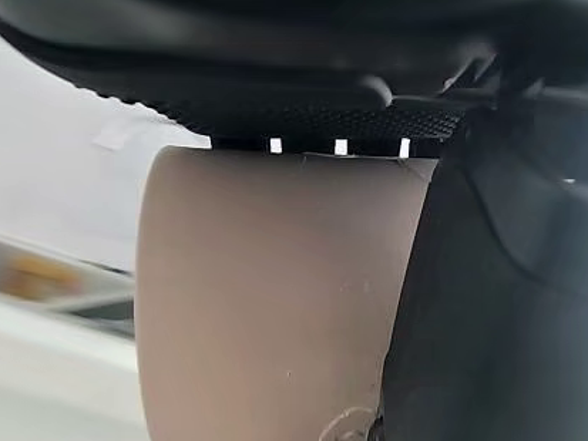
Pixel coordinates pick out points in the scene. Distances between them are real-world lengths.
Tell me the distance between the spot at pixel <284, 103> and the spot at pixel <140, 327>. My estimate is 5.8 cm.
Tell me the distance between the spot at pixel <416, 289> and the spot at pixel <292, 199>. My estimate is 3.9 cm.
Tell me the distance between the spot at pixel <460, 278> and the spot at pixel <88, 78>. My estimate is 6.2 cm.
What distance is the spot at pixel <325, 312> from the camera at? Close to 9.7 cm.
